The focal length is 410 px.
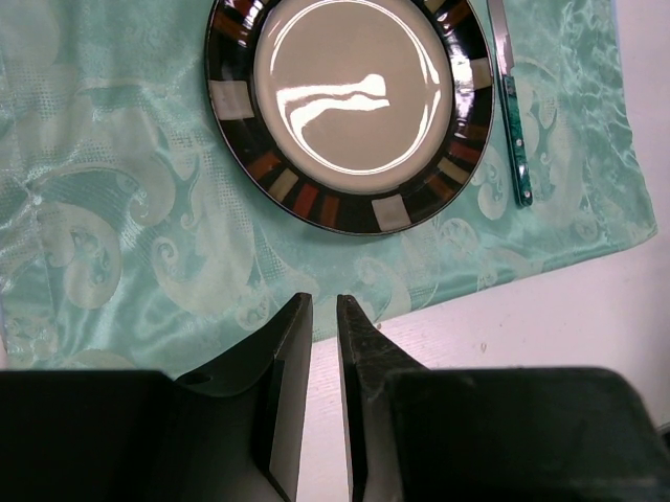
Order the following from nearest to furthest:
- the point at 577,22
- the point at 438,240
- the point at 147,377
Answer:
the point at 147,377 → the point at 438,240 → the point at 577,22

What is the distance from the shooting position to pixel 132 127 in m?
0.258

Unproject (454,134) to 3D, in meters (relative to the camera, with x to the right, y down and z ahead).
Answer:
(0.094, -0.099, 0.329)

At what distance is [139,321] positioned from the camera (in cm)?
26.9

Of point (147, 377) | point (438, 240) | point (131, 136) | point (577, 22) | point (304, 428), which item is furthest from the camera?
point (577, 22)

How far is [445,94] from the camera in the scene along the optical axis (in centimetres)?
32.8

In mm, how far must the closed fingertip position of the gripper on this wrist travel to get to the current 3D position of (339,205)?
159

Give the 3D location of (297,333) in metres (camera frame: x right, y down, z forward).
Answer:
(-0.011, 0.021, 0.115)

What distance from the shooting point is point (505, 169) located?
1.190 feet

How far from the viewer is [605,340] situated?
41.9cm

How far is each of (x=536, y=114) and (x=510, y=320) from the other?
0.623ft

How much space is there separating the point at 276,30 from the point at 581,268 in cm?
35.1

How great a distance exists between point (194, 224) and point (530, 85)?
31.4 cm

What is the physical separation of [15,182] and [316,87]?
202 mm

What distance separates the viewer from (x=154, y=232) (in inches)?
10.52

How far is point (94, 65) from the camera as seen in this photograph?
0.252m

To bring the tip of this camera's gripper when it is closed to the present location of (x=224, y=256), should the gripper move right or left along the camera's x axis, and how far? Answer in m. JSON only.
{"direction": "left", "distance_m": 0.073}

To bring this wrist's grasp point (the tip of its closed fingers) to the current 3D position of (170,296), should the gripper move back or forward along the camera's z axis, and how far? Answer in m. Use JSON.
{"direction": "forward", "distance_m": 0.125}

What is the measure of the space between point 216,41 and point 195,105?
4.2cm

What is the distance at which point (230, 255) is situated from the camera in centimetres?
28.8

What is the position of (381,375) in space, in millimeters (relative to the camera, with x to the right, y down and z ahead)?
(8, 22, 75)

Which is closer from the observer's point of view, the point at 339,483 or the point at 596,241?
the point at 339,483

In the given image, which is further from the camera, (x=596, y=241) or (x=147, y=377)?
(x=596, y=241)

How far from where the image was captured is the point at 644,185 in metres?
0.410

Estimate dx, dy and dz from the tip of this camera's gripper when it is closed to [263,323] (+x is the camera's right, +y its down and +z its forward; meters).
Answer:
(-0.048, 0.032, 0.148)

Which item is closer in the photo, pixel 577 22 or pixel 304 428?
pixel 304 428

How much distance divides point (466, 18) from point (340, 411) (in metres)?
0.327
